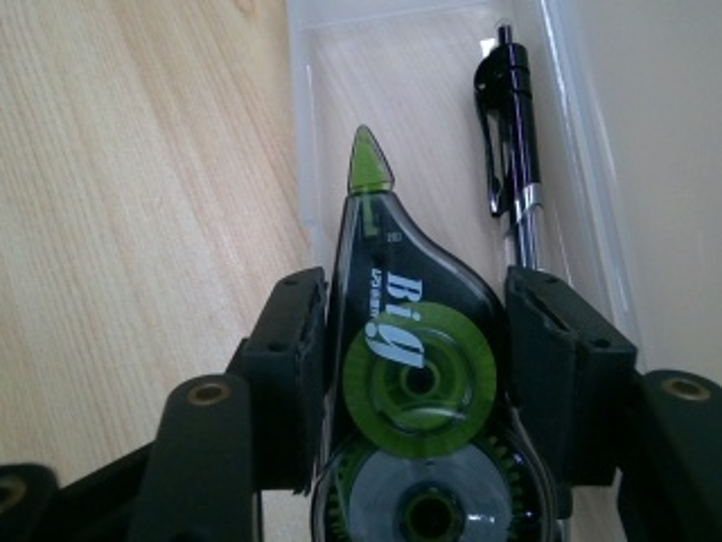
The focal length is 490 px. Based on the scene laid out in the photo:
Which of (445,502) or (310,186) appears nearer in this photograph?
(445,502)

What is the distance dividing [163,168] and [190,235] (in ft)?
0.08

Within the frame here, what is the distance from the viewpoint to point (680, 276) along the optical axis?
0.428 ft

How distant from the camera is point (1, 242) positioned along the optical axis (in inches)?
6.15

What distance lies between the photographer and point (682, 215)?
13.4 cm

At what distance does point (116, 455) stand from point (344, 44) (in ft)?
0.46

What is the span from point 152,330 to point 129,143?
6.2cm

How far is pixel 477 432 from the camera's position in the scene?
8.5 centimetres

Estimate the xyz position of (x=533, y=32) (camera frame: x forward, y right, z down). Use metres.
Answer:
(0.151, 0.054, -0.074)

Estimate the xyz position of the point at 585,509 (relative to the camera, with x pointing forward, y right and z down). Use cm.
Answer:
(10.2, 4.7, 5.0)

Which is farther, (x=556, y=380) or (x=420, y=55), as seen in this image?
(x=420, y=55)

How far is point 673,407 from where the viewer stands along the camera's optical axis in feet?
0.20

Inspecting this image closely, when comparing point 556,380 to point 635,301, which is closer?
point 556,380

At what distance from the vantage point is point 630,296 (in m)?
0.13

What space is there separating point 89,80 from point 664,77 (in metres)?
0.18

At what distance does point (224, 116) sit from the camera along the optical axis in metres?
0.16

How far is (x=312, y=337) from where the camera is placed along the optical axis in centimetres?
8.4

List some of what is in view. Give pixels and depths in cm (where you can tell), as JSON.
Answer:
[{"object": "correction tape dispenser", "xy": [409, 348], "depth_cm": 8.8}, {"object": "black pen", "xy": [511, 170], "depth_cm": 13.5}, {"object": "clear plastic case", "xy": [574, 136]}]
